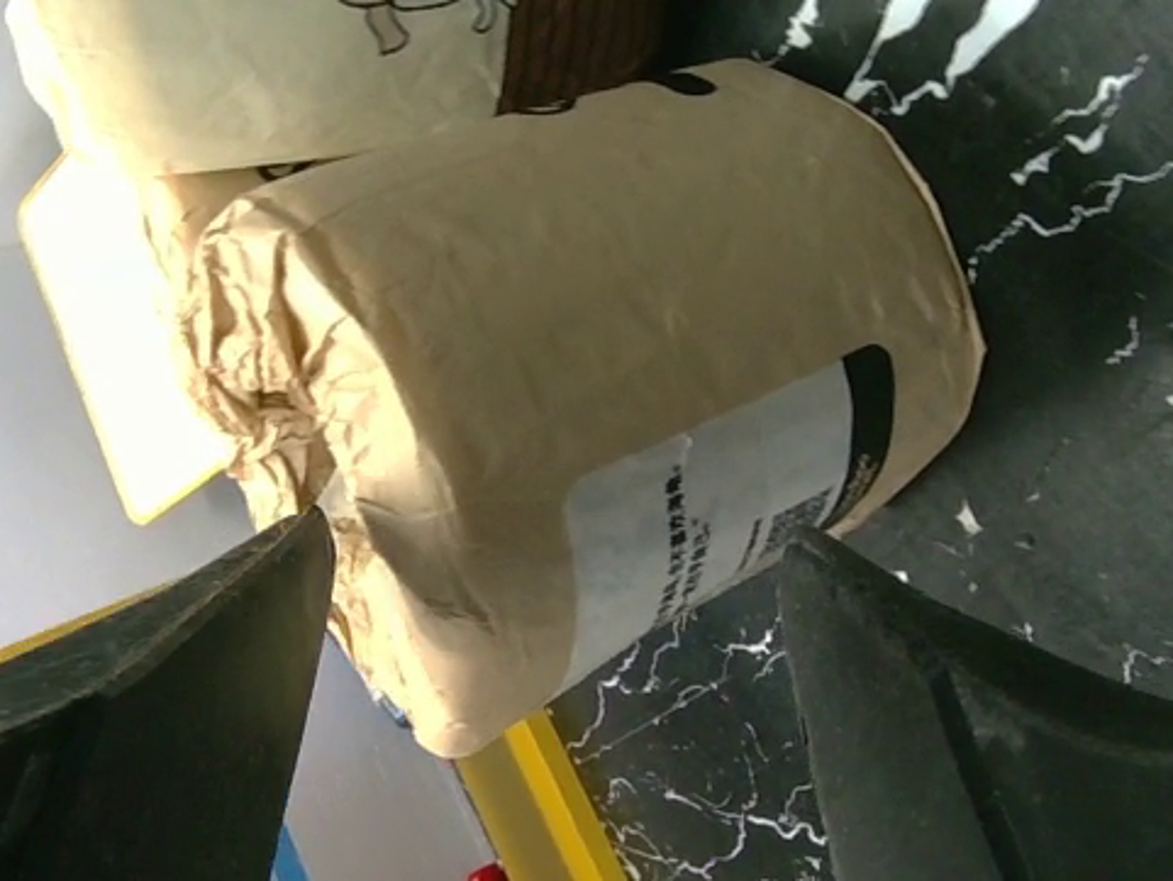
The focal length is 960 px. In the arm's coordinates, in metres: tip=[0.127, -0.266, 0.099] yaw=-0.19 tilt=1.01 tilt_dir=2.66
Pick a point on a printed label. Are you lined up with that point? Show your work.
Printed label: at (669, 525)
Spot straight below the gripper: (550, 544)
Gap right in the picture ≈ 0.009 m
Gap up in the picture ≈ 0.002 m
Picture right, in the arm's axes = (cos(yaw), sin(yaw)) = (cos(-0.19), sin(-0.19)) = (0.982, -0.189)
Picture up, in the arm's axes = (-sin(yaw), cos(yaw)) = (0.189, 0.982)
Move = gap right × picture right + gap up × picture up = 0.009 × (0.982, -0.189) + 0.002 × (0.189, 0.982) = (0.009, 0.000) m
New position = tip + move = (0.127, -0.266) + (0.009, 0.000) = (0.136, -0.266) m
Length of the move = √(0.009² + 0.000²) = 0.009 m
Lined up (within 0.02 m)? 0.009 < 0.02, so yes
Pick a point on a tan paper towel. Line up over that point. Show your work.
Tan paper towel: at (598, 345)
Spot straight below the gripper: (550, 544)
Gap right in the picture ≈ -0.004 m
Gap up in the picture ≈ 0.030 m
Picture right, in the arm's axes = (cos(yaw), sin(yaw)) = (cos(-0.19), sin(-0.19)) = (0.982, -0.189)
Picture up, in the arm's axes = (-sin(yaw), cos(yaw)) = (0.189, 0.982)
Move = gap right × picture right + gap up × picture up = -0.004 × (0.982, -0.189) + 0.030 × (0.189, 0.982) = (0.002, 0.030) m
New position = tip + move = (0.127, -0.266) + (0.002, 0.030) = (0.129, -0.236) m
Length of the move = √(0.002² + 0.030²) = 0.030 m
Lined up before the move (within 0.02 m)? 0.030 ≥ 0.02, so no
